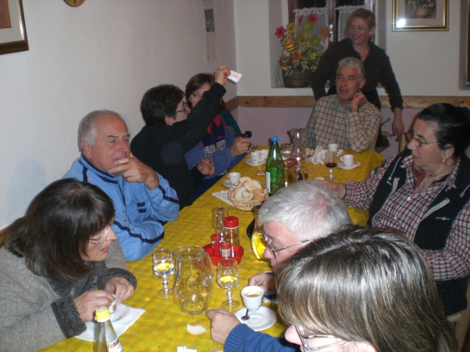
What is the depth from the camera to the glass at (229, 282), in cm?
154.7
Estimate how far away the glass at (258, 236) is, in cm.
181.9
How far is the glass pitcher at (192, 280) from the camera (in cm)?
154.0
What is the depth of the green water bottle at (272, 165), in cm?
241.3
